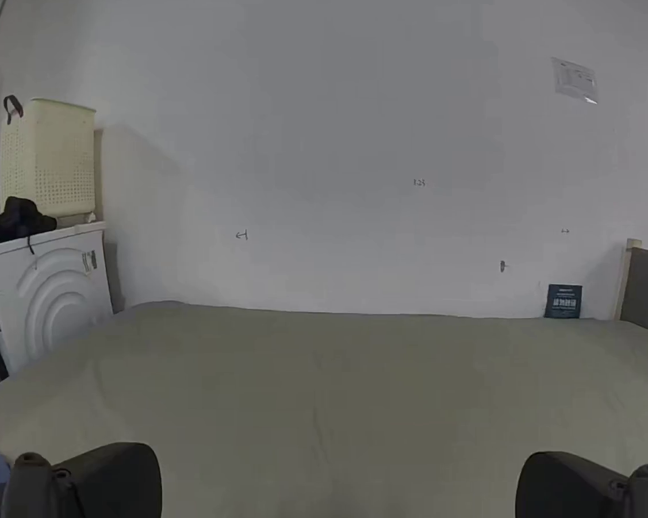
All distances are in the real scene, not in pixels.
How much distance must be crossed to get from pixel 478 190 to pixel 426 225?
23.5 centimetres

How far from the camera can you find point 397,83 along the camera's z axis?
1054 mm

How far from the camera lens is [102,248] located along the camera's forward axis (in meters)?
1.15

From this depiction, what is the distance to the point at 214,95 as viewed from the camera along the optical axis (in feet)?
3.74

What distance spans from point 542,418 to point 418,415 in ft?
0.82

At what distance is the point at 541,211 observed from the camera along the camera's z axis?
1.05m

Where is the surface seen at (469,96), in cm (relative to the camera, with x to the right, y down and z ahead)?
(51.2, -60.7, 102.6)

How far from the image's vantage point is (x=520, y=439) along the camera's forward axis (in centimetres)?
43.0

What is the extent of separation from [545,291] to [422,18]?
1.16 metres

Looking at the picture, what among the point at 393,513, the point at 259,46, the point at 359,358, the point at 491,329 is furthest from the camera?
the point at 259,46

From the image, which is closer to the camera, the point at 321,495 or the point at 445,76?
the point at 321,495

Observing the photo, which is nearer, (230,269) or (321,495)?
(321,495)

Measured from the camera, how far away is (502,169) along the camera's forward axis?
1050 mm

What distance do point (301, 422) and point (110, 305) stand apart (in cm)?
110.1

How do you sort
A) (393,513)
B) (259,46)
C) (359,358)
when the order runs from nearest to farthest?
(393,513) < (359,358) < (259,46)

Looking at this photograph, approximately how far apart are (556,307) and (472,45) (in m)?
1.08

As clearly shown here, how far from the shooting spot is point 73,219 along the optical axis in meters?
1.08

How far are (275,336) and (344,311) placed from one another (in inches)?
14.42

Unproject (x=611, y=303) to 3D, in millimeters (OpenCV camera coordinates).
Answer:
(1232, 148, 1031)

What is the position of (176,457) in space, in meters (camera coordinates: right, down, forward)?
(-0.234, 0.298, 0.408)

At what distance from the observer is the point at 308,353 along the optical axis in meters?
0.79

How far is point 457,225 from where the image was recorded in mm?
1103

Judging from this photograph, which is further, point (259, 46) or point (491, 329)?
point (259, 46)
